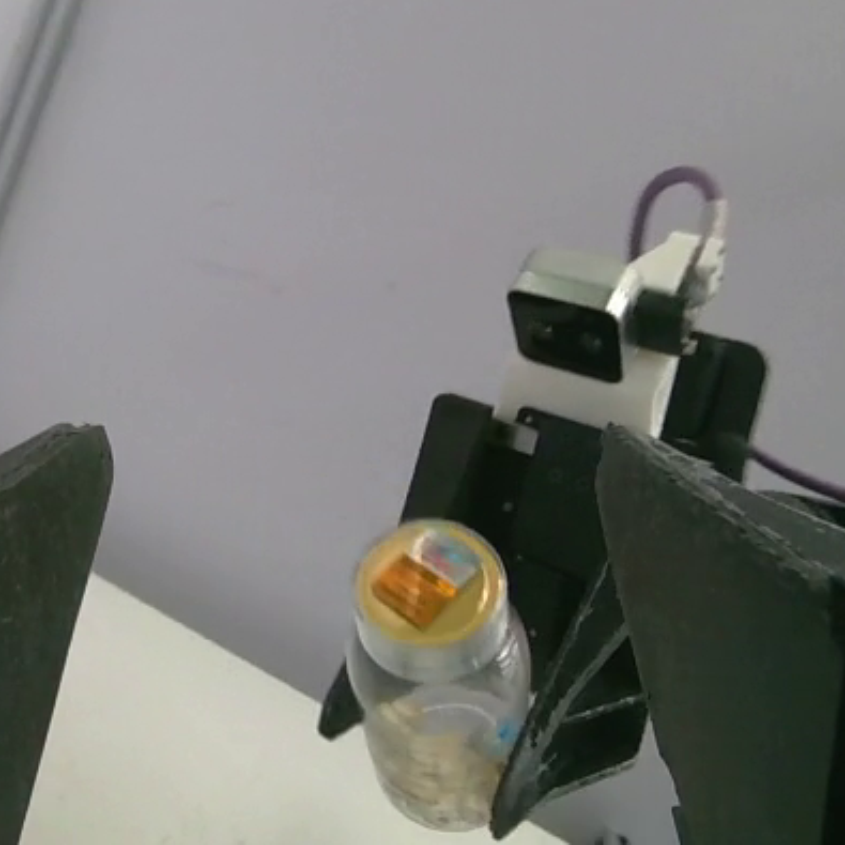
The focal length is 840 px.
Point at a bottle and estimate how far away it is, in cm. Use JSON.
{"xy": [439, 662], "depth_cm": 20.4}
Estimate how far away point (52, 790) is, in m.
0.492
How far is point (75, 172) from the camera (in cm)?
74.6
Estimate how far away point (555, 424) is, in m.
0.297
